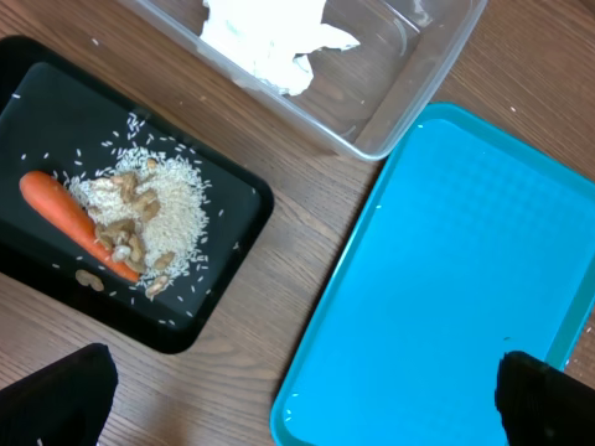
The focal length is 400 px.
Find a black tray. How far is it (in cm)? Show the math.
Location: (35, 110)
Edge pixels: (35, 287), (143, 108)
Size in the image = √((143 − 35)² + (287 − 108)²) = 209 px
Physical size ≈ 19.9 cm
Distance from the camera = focal length × physical size ÷ size in the image = 400 × 19.9 ÷ 209 = 38.1 cm
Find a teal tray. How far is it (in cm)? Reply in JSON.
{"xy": [489, 236], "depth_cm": 45.8}
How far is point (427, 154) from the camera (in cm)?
43.8
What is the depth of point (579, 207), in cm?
47.4
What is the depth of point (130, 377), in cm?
40.7
